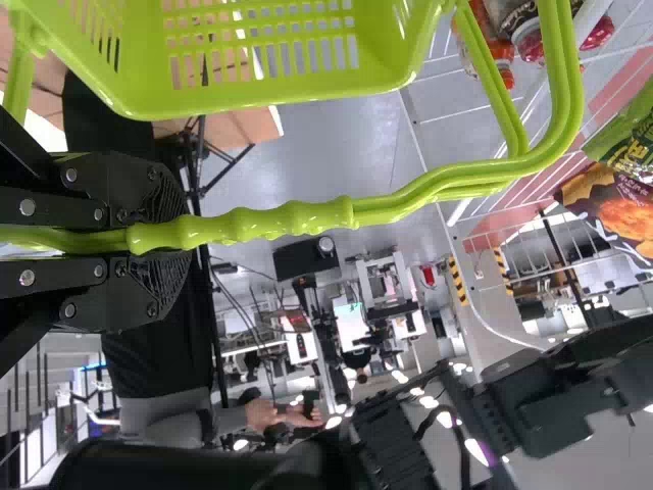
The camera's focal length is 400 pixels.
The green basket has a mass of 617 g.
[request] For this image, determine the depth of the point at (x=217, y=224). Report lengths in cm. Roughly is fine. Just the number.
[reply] 16
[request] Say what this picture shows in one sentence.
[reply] A black robotic gripper holds the handle of a lime-green plastic basket in a busy indoor workspace, seen with the camera turned on its side.
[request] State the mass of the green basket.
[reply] The green basket has a mass of 617 g.
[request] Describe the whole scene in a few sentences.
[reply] A black gripper at the left edge is closed on the handles of a bright green plastic basket, in a view that appears rotated sideways. Packaged goods sit by a wire rack on the right, and a person in dark clothing is partly visible on the left. Behind them is a cluttered room with a grey floor, robotic equipment, cables and bright ceiling lights.
